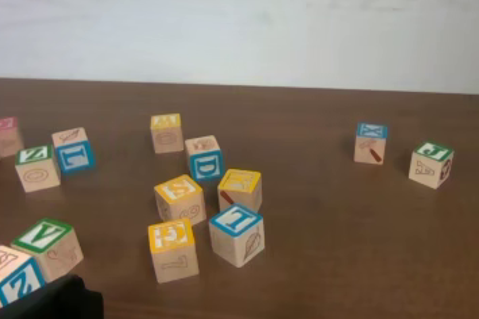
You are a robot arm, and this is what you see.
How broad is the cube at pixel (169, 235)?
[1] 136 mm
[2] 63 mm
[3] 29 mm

[3] 29 mm

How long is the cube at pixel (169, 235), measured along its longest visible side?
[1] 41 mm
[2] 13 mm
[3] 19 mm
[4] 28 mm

[1] 41 mm

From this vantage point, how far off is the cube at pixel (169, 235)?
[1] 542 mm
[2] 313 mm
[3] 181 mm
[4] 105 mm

[2] 313 mm

